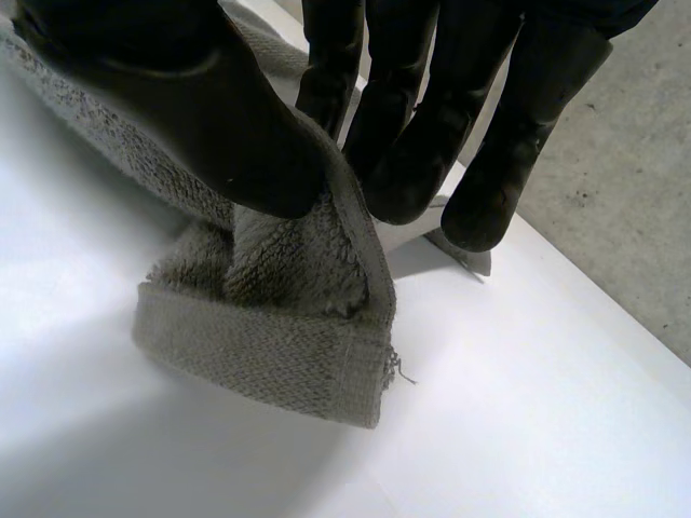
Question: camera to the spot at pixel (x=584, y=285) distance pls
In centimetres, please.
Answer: The spot at pixel (x=584, y=285) sits about 54.0 cm away.

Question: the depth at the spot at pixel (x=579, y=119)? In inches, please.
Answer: Estimated at 22.4 in.

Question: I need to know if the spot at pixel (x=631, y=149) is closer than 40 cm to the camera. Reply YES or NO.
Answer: NO

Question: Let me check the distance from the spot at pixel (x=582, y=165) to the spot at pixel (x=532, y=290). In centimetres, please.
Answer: I'd say 23.3 cm.

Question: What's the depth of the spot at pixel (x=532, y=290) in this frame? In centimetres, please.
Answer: The camera is 45.6 cm from the spot at pixel (x=532, y=290).

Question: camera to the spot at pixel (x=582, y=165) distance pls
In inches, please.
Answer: 22.6 in.

